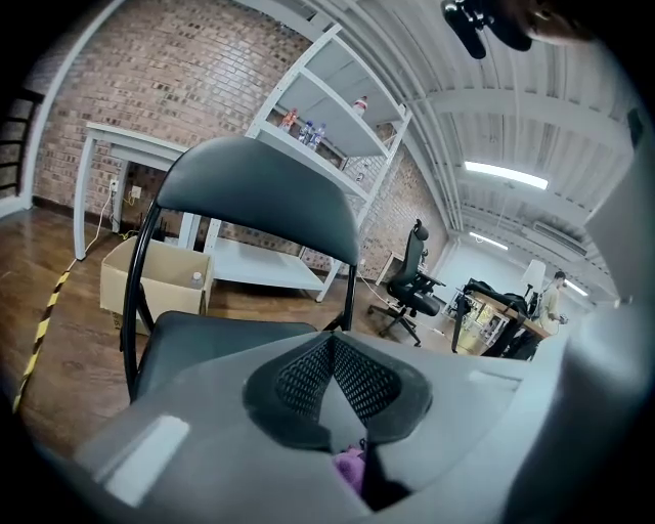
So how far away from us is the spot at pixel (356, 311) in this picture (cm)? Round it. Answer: approx. 156 centimetres
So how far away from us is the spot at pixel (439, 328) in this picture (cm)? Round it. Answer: approx. 222 centimetres
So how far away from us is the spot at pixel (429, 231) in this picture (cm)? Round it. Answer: approx. 369 centimetres
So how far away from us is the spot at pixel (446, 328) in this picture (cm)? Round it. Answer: approx. 238 centimetres
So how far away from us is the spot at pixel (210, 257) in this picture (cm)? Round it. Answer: approx. 67 centimetres
